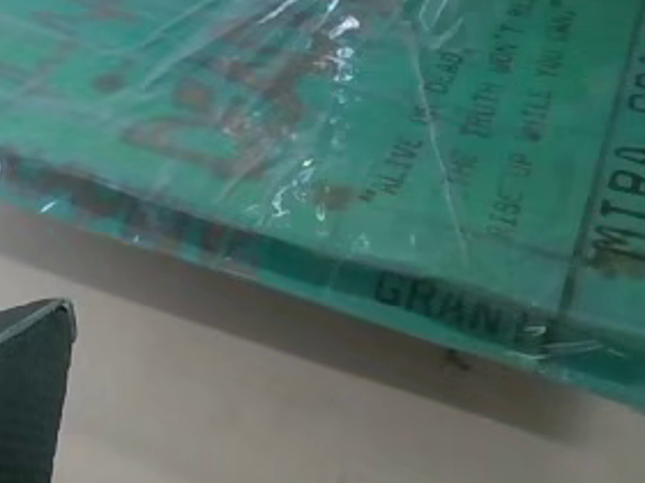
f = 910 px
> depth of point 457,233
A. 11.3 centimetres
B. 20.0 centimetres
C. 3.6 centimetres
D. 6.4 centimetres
B
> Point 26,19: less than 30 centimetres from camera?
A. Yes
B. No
A
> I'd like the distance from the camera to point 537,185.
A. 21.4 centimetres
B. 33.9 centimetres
A
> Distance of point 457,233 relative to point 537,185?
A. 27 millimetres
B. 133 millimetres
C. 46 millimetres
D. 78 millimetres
A
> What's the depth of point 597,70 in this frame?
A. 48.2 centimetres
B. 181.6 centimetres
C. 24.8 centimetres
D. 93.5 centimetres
C
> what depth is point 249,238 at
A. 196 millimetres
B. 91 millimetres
A
